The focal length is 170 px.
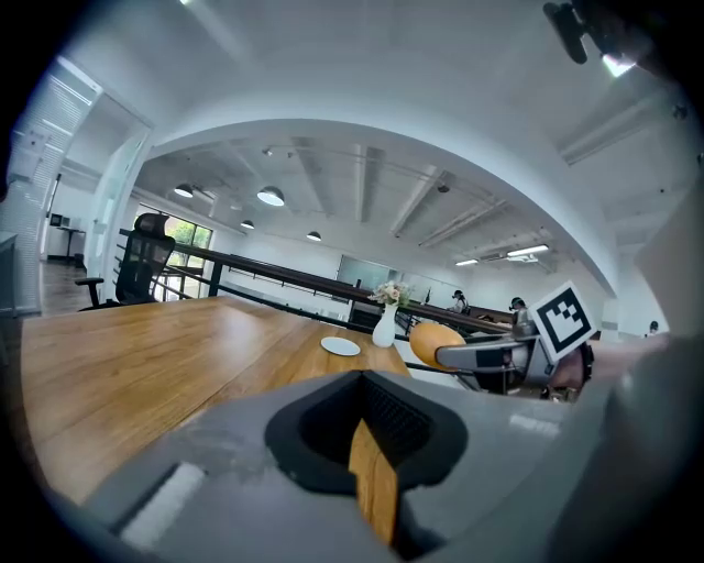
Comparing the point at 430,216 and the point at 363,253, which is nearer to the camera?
the point at 430,216

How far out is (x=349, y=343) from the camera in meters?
0.67

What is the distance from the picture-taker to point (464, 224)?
3.76 meters

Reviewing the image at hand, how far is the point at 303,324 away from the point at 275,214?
21.758ft

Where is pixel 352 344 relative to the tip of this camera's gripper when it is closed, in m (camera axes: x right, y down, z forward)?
(-0.015, 0.197, 0.548)

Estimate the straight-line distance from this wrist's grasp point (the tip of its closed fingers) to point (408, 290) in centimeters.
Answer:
65.0

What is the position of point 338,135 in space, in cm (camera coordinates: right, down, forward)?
(-13.1, -121.2, 108.6)

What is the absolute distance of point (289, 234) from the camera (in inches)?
238.26

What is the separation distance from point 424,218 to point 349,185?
7.890 ft

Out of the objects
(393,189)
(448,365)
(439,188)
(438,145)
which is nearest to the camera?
(448,365)

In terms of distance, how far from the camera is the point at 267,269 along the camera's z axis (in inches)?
38.95

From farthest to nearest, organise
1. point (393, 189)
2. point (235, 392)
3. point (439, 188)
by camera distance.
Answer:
point (393, 189) > point (439, 188) > point (235, 392)

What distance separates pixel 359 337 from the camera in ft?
2.67

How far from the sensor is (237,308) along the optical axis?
712mm

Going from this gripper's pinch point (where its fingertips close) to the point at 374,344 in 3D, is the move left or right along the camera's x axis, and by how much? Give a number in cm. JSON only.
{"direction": "right", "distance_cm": 8.8}

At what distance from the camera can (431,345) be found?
205mm

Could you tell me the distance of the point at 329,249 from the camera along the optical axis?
6105 mm

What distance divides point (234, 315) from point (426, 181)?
3.71 metres

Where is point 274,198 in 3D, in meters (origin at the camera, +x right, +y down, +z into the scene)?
(-1.461, -1.568, 2.671)

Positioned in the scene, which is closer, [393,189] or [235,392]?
[235,392]

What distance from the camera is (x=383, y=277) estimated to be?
20.717 ft

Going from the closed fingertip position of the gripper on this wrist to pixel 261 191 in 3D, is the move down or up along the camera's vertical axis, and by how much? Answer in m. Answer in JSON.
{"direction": "up", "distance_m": 1.719}

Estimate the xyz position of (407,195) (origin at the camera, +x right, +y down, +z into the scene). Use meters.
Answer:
(1.377, -2.302, 3.886)

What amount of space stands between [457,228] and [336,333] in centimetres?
478.7

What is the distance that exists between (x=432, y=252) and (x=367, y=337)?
630.4 centimetres

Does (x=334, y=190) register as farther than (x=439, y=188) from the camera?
Yes

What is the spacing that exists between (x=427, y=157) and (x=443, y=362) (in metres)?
1.52
